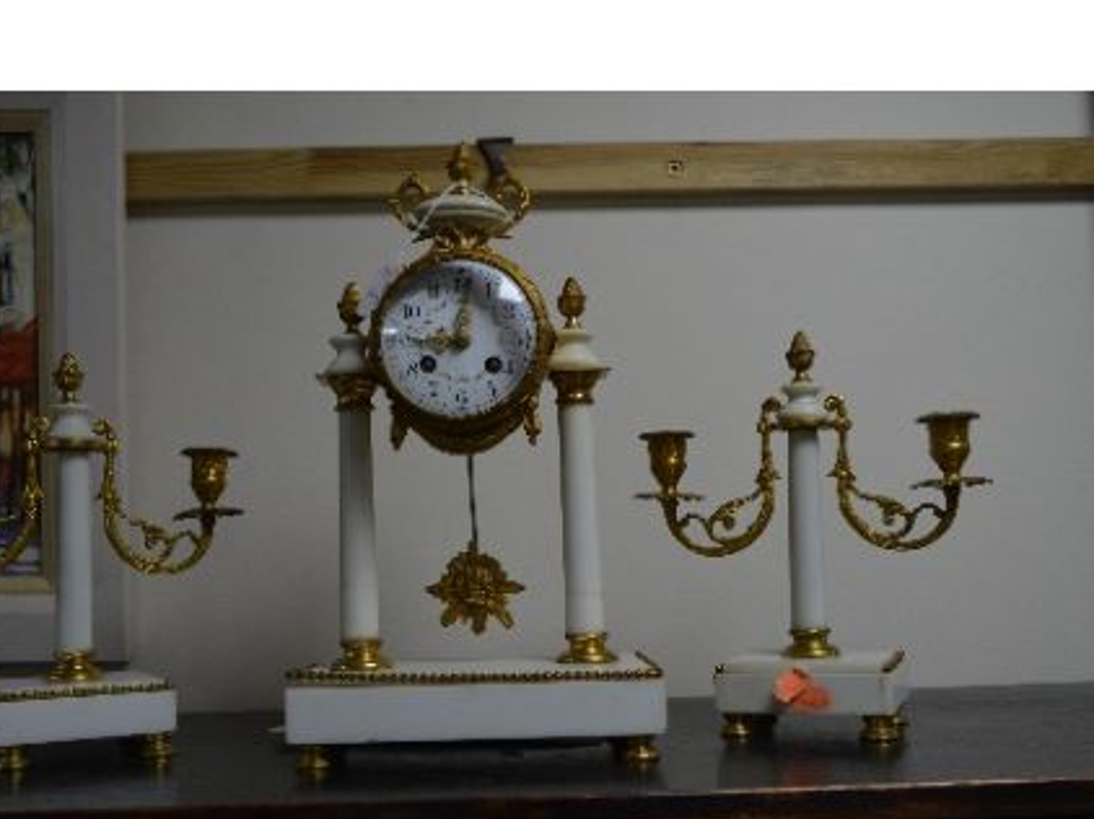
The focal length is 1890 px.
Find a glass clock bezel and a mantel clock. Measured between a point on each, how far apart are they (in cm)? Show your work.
Glass clock bezel: pixel (483, 421), depth ≈ 105.2 cm
Mantel clock: pixel (462, 410), depth ≈ 104.7 cm
Gap in the image plane ≈ 1.3 cm
Depth gap = 105.2 - 104.7 = 0.5 cm
Total distance = √(gap in the image plane² + depth gap²) = √(1.3² + 0.5²) = 1.4 cm
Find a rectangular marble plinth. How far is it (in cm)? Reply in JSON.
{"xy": [475, 701], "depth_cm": 102.8}
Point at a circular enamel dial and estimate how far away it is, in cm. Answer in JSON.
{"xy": [457, 338], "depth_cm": 104.6}
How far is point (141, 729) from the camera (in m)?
1.07
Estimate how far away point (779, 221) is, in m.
1.33
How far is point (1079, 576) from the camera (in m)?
1.33
